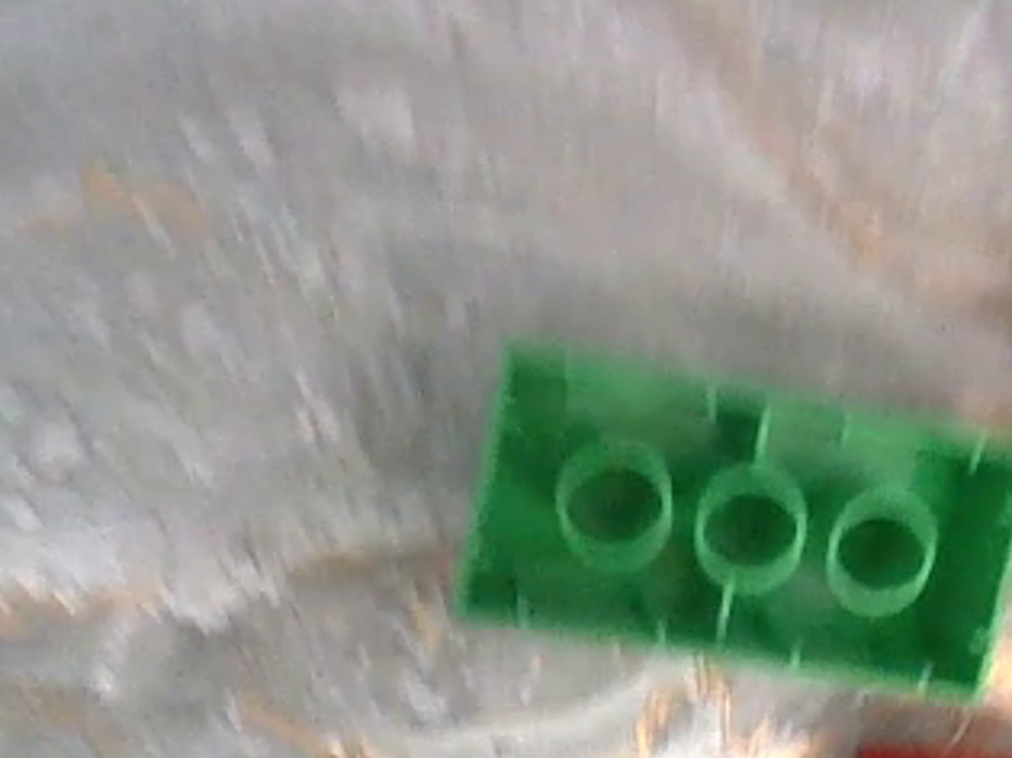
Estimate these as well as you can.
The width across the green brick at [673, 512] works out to 3.1 centimeters.
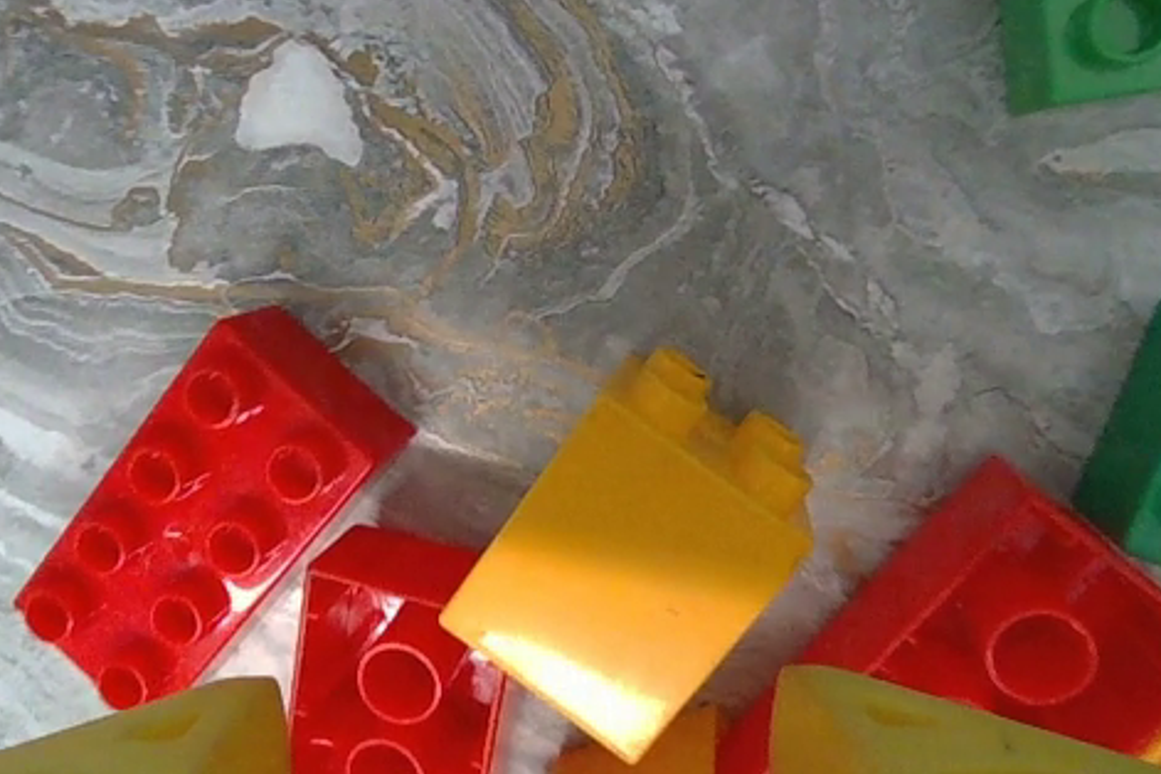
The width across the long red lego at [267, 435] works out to 3.0 centimeters.
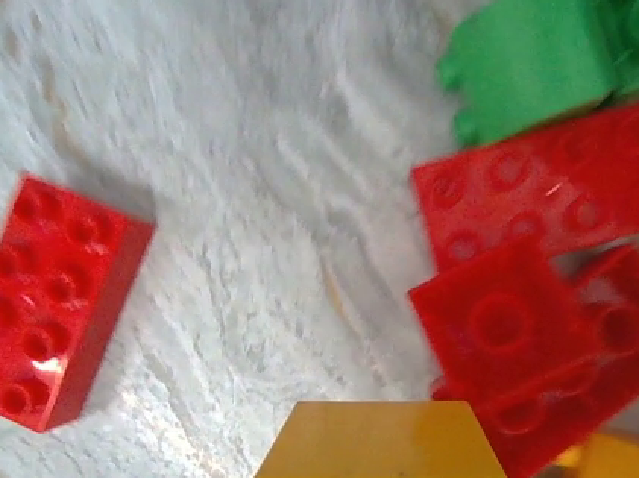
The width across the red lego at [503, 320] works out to 3.2 centimeters.
